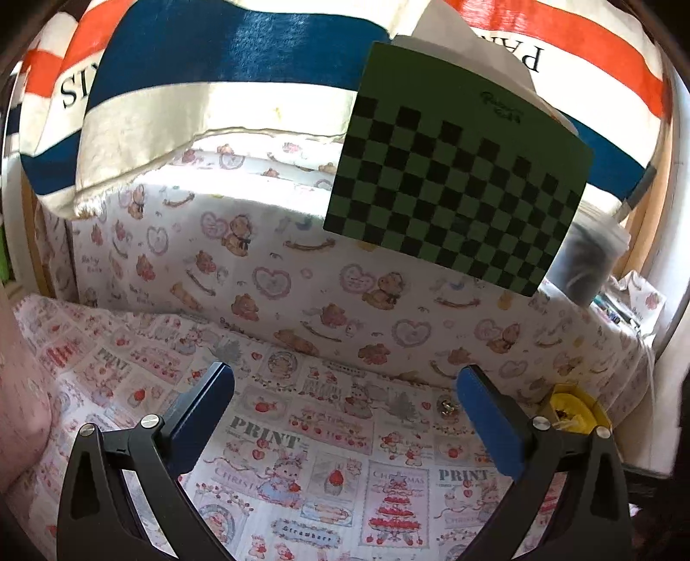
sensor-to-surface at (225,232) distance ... 0.21 m
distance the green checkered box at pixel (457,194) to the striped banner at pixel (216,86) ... 0.18 m
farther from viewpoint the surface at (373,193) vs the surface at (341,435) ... The surface at (341,435)
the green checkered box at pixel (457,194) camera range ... 0.15 m
